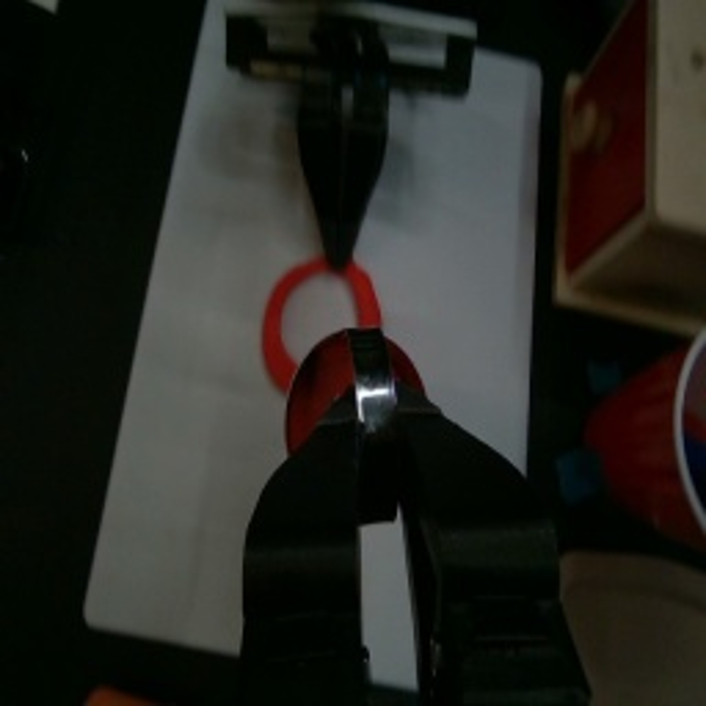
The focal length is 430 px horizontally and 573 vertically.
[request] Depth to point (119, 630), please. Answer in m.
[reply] It's about 0.252 meters away.
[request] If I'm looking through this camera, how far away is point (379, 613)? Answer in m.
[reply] Point (379, 613) sits about 0.264 meters away.
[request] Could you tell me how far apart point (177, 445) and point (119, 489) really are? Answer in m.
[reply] I get 0.039 meters.
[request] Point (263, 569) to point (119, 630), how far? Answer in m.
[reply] That's roughly 0.239 meters.
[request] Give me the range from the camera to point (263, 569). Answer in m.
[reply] About 0.070 meters.
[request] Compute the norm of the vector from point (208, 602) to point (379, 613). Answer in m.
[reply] I'd say 0.103 meters.
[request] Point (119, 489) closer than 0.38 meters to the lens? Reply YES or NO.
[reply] YES
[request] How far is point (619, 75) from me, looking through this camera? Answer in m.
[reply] It's about 0.264 meters away.
